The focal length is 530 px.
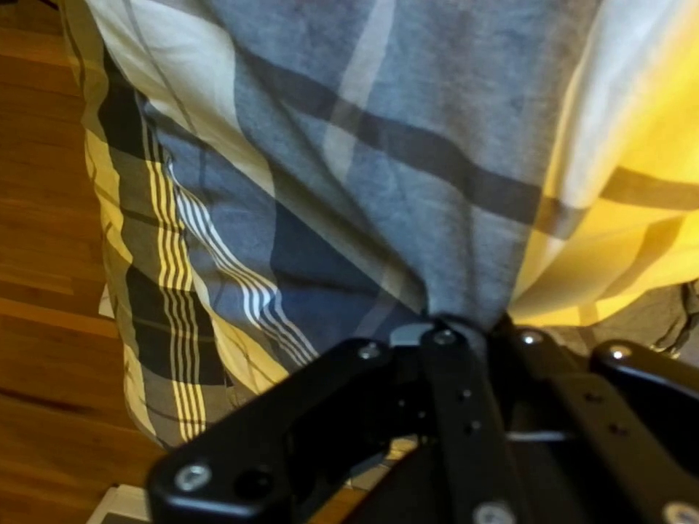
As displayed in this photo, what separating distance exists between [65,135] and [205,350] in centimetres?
90.4

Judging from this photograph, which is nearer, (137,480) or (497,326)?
(497,326)

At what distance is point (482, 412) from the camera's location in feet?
0.31

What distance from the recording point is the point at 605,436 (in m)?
0.09

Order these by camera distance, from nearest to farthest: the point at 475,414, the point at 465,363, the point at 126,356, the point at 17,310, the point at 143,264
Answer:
the point at 475,414
the point at 465,363
the point at 143,264
the point at 126,356
the point at 17,310

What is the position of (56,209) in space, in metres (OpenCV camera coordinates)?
(-0.760, -0.135, 1.397)

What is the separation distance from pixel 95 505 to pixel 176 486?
2.38 metres

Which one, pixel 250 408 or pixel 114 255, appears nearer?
pixel 250 408

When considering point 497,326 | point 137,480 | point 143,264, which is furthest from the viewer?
point 137,480

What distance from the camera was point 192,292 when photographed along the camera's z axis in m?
0.62

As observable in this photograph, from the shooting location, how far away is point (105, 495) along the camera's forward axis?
1.95m

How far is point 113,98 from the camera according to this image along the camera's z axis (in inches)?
21.56

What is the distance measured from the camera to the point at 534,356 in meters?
0.12

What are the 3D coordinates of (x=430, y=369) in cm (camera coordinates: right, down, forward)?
(1.7, 2.2, 11.0)

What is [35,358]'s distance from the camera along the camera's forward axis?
1.70m

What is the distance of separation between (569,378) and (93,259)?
5.071 ft

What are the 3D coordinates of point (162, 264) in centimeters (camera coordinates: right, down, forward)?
(-21.6, 0.3, 62.0)

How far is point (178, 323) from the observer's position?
0.65 meters

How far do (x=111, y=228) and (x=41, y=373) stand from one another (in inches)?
52.94

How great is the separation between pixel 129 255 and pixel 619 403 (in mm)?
635

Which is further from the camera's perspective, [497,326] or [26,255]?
[26,255]

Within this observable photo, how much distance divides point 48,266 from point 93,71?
110.5 centimetres

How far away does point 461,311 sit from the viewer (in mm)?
141
